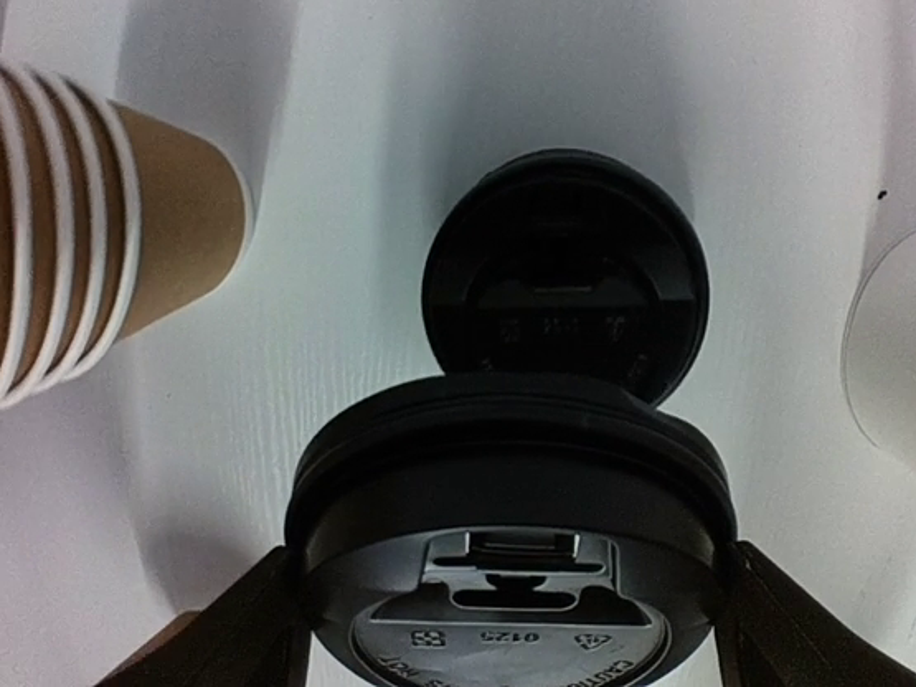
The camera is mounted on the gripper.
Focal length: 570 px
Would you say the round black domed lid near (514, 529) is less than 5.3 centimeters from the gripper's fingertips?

yes

